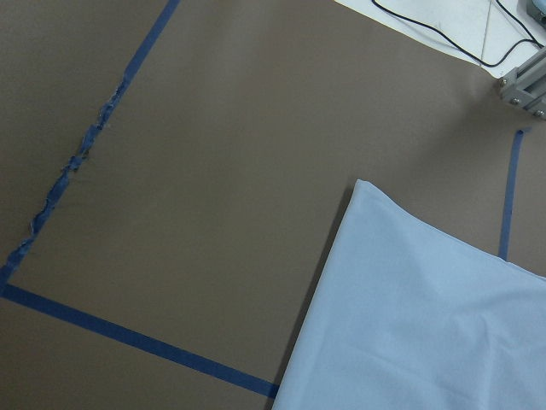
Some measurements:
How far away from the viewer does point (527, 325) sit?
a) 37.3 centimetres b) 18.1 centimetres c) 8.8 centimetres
a) 37.3 centimetres
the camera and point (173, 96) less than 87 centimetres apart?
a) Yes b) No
a) Yes
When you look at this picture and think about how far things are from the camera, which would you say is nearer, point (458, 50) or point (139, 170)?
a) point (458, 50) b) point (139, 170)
b) point (139, 170)
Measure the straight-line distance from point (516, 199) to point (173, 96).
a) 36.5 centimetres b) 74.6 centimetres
a) 36.5 centimetres
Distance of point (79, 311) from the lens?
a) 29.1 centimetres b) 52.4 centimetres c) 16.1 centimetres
a) 29.1 centimetres
